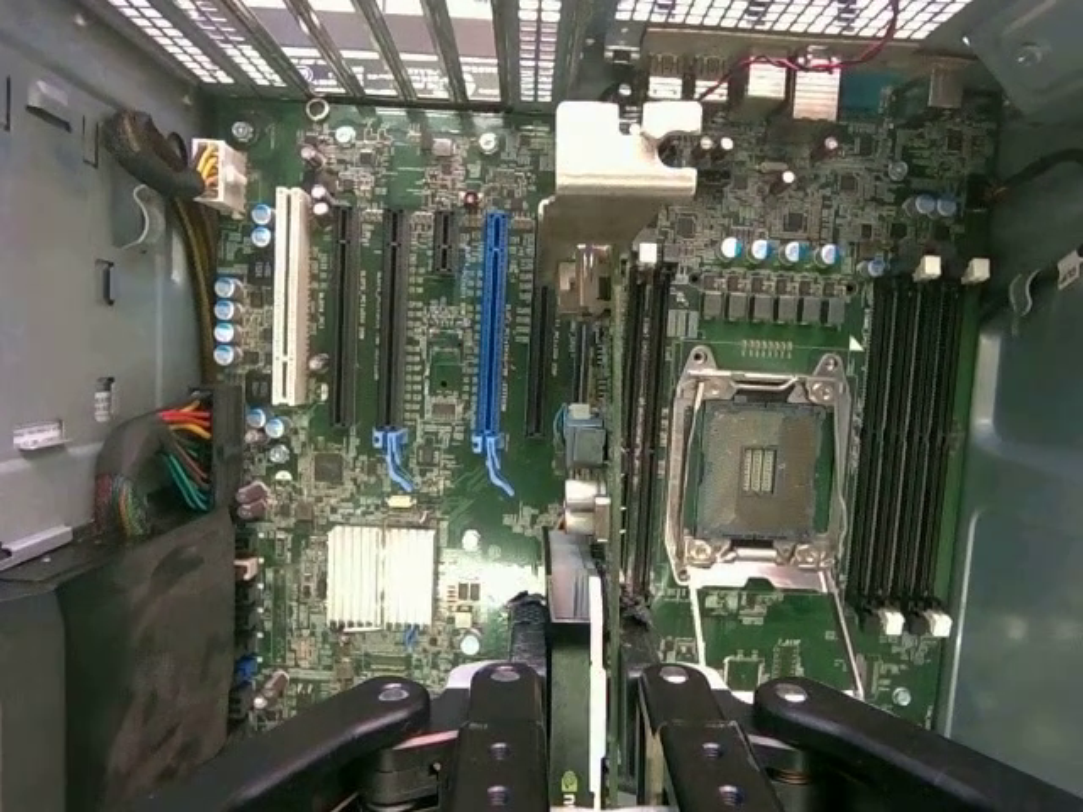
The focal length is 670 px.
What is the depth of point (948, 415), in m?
0.28
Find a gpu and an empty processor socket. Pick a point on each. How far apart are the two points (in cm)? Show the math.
Gpu: pixel (577, 594), depth ~ 13.8 cm
Empty processor socket: pixel (762, 467), depth ~ 28.4 cm
Offset in the image plane ~ 8.8 cm
Depth offset = 28.4 - 13.8 = 14.6 cm
Total distance = sqrt(offset in the image plane**2 + depth offset**2) = sqrt(8.8**2 + 14.6**2) = 17.0 cm
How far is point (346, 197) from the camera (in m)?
0.27
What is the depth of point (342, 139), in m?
0.27
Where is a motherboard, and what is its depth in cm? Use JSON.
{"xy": [423, 491], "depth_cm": 28.3}
